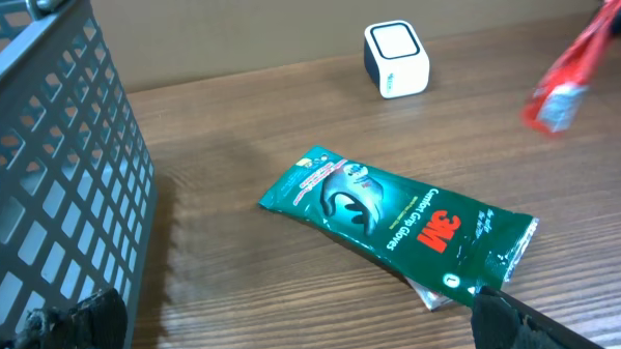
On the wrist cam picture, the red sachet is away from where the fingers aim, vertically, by 1.8 cm up.
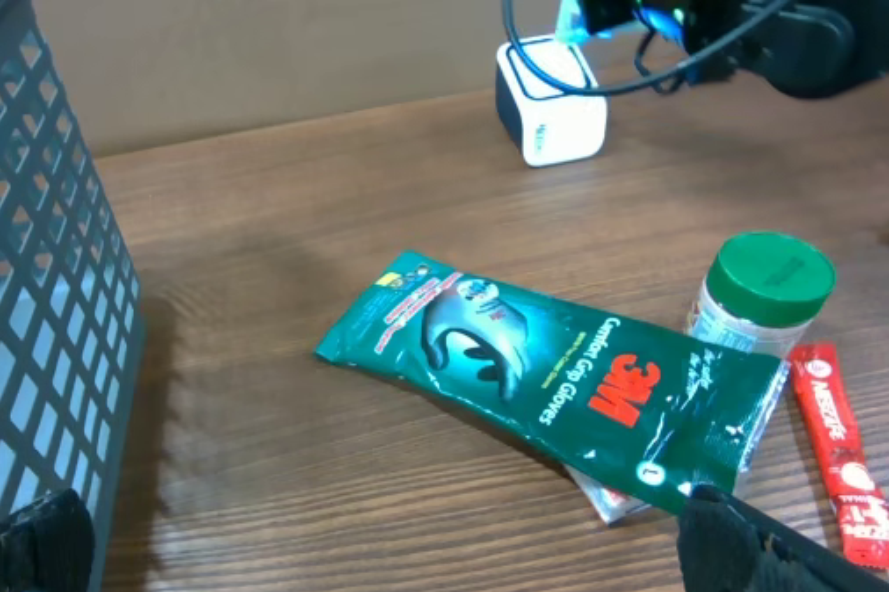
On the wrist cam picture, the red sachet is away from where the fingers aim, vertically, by 17.5 cm down.
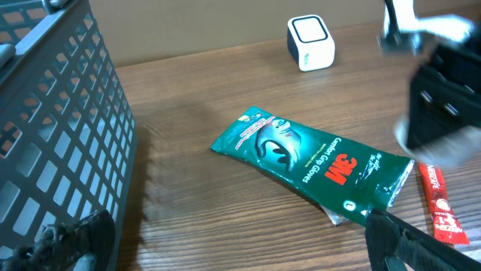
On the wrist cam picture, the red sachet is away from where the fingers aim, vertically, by 17.4 cm down.
